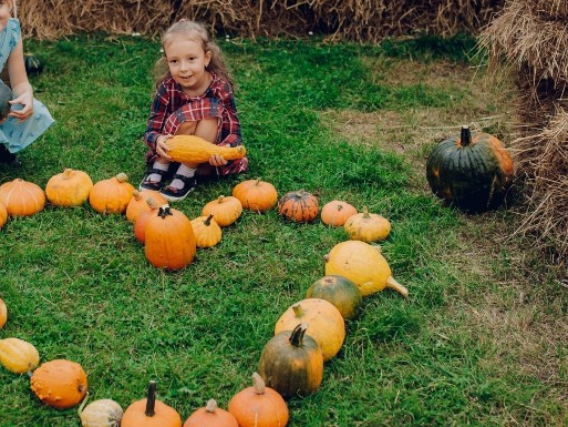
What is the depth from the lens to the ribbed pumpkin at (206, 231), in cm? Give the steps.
Edge pixels: (203, 215), (211, 248)
Physical span parallel to the image plane ≈ 19.4 cm
Apparent span = √((211 − 203)² + (248 − 215)²) = 34 px
Focal length ≈ 780 px
Distance from the camera = focal length × physical span ÷ apparent span = 780 × 19.4 ÷ 34 = 445.1 cm
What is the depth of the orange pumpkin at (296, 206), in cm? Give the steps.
Edge pixels: (277, 207), (319, 207)
Physical span parallel to the image plane ≈ 25.7 cm
Apparent span = 319 − 277 = 42 px
Distance from the camera = focal length × physical span ÷ apparent span = 780 × 25.7 ÷ 42 = 477.3 cm
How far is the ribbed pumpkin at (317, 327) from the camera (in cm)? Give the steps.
Edge pixels: (280, 315), (342, 347)
Physical span parallel to the image plane ≈ 31.9 cm
Apparent span = √((342 − 280)² + (347 − 315)²) = 70 px
Distance from the camera = focal length × physical span ÷ apparent span = 780 × 31.9 ÷ 70 = 355.5 cm
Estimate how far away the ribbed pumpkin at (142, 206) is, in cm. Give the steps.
Edge pixels: (125, 216), (162, 195)
Physical span parallel to the image plane ≈ 26.0 cm
Apparent span = √((162 − 125)² + (216 − 195)²) = 43 px
Distance from the camera = focal length × physical span ÷ apparent span = 780 × 26.0 ÷ 43 = 471.6 cm
